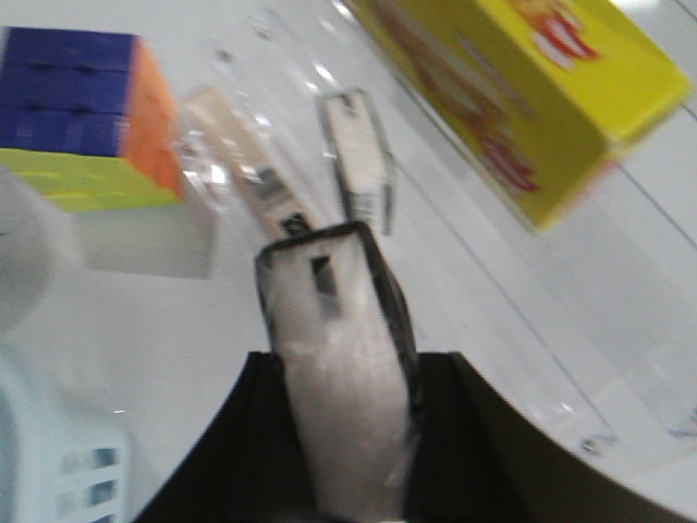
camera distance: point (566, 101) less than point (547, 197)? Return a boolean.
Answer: True
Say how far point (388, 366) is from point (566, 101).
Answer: 13.5 centimetres
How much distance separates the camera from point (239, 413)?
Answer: 9.6 centimetres
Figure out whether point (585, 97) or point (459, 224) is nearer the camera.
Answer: Point (585, 97)
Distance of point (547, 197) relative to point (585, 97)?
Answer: 6.5 centimetres
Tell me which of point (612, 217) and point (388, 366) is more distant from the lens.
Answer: Point (612, 217)
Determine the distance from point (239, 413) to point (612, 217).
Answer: 40.5 centimetres
